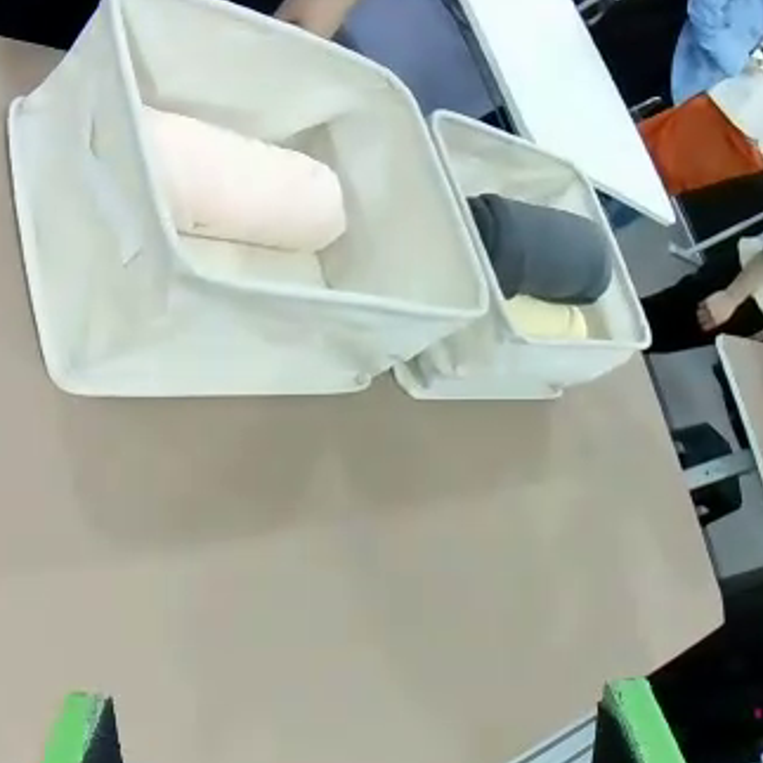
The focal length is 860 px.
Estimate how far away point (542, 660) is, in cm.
73.1
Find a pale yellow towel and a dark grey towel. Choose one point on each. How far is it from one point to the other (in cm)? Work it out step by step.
Pale yellow towel: at (235, 187), depth ≈ 55.2 cm
Dark grey towel: at (549, 256), depth ≈ 70.2 cm
Offset in the image plane ≈ 24.8 cm
Depth offset = 70.2 − 55.2 = 15.0 cm
Distance = √(offset in the image plane² + depth offset²) = √(24.8² + 15.0²) = 29.0 cm
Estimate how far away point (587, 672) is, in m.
0.777
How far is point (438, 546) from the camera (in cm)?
67.4
